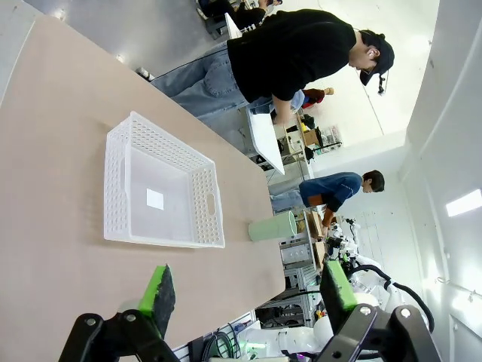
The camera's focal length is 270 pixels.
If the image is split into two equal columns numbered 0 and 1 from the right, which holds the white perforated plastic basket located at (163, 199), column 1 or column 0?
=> column 1
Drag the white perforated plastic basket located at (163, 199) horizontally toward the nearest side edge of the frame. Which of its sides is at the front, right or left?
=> left
